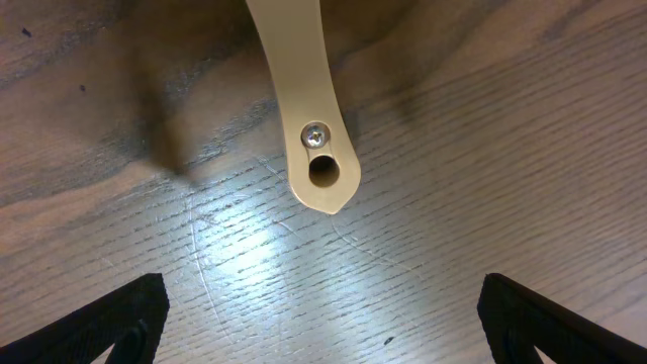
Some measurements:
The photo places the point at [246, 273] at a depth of 141 millimetres.
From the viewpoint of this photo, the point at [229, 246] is 134 millimetres away.
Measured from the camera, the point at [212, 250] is 134 millimetres away.
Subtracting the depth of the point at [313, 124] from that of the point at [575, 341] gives -42 millimetres.
